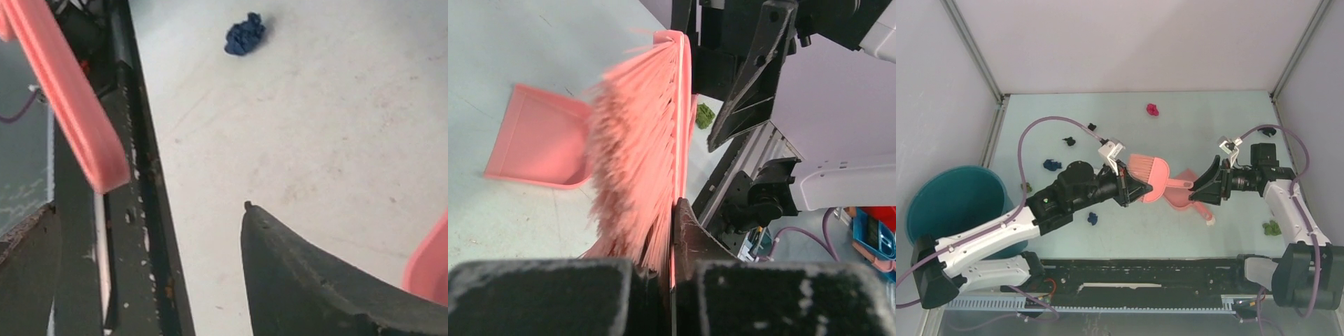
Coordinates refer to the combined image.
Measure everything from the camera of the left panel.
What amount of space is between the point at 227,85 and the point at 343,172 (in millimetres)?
152

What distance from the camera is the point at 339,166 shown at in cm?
35.9

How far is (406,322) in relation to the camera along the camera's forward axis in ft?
0.243

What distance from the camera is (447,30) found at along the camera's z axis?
362 millimetres

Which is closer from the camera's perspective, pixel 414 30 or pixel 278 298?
pixel 278 298

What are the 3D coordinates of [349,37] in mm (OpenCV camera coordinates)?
(100, -106, 405)

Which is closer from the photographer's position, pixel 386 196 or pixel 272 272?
pixel 272 272

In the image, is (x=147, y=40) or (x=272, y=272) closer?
(x=272, y=272)

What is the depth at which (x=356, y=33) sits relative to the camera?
15.87 inches

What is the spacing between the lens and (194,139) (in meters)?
0.449

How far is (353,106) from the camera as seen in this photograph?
0.375 m

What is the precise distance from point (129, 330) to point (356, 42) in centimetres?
29.8

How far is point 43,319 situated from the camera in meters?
0.122

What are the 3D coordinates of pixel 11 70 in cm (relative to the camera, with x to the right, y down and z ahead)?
(-34.2, -15.7, 72.8)

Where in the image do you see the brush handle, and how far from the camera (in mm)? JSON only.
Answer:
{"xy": [37, 17], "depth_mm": 135}

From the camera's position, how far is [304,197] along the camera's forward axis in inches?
14.31

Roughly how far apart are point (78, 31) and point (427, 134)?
0.417 m

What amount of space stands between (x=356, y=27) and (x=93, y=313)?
13.01 inches
